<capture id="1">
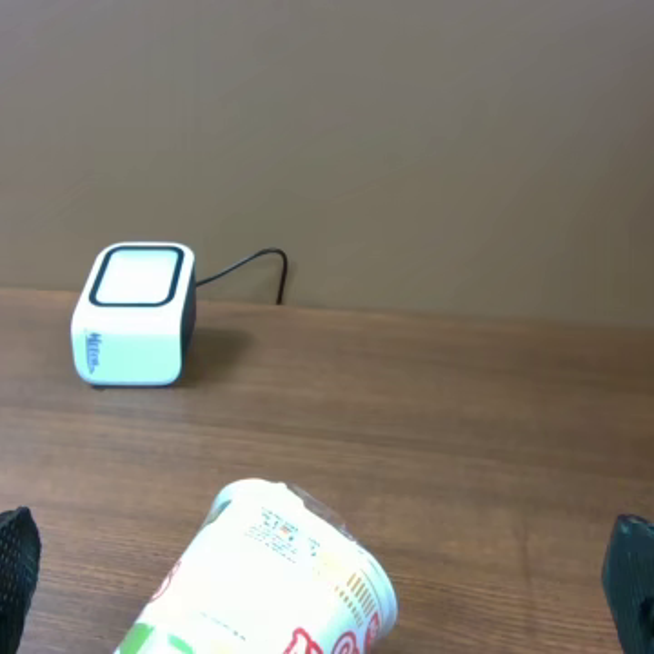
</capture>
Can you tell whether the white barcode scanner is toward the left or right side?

Left.

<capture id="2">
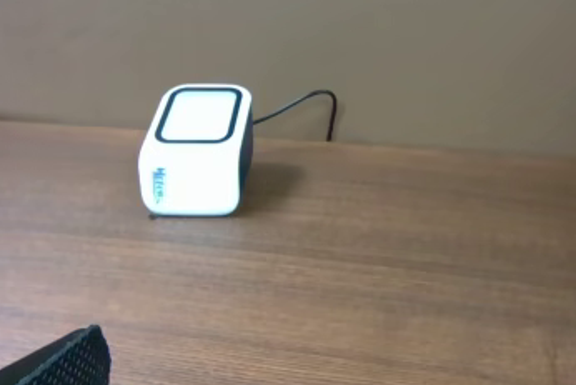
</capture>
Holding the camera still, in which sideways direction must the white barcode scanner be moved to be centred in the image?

Right.

